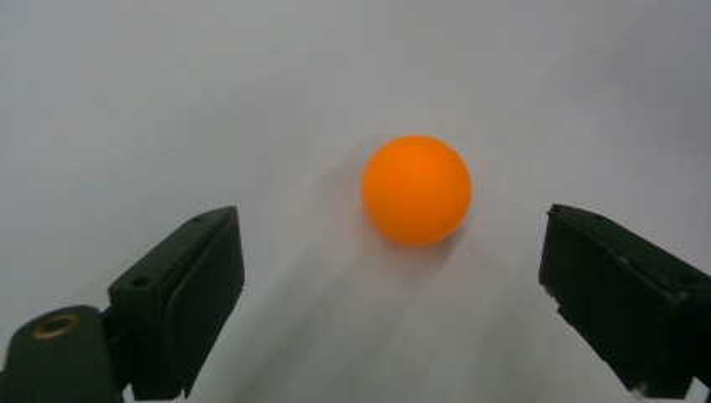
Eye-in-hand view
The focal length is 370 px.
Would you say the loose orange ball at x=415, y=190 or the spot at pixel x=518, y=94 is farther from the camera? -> spot at pixel x=518, y=94
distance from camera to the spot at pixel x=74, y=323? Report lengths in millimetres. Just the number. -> 61
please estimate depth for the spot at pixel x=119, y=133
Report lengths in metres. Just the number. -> 0.156
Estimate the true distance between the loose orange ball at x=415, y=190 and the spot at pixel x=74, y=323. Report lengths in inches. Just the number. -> 3.6
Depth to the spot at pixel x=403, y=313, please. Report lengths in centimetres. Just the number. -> 13.3
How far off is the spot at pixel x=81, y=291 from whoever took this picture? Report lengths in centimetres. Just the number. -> 12.3
